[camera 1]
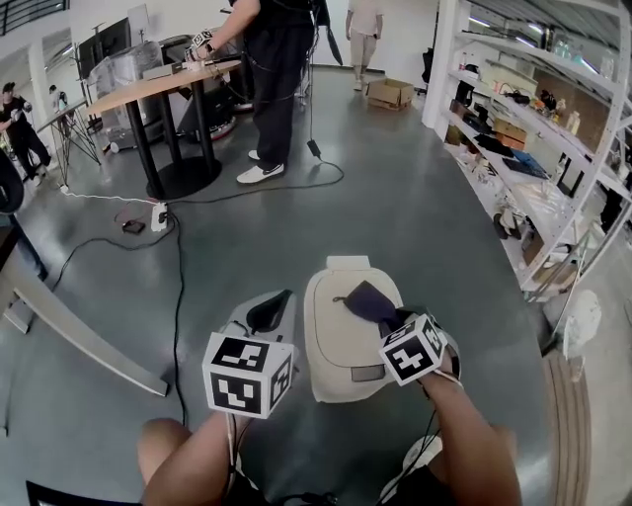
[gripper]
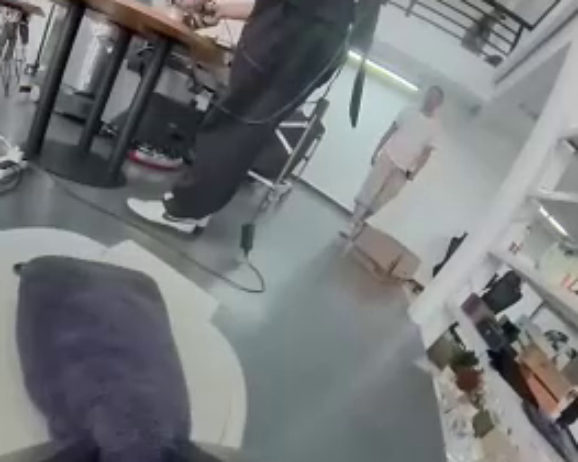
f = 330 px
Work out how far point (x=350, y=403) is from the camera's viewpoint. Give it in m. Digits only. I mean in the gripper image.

1.10

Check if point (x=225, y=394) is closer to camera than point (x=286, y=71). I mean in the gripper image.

yep

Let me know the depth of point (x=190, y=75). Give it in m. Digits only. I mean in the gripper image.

1.97

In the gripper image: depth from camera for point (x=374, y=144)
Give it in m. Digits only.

5.61

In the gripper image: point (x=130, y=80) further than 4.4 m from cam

nope

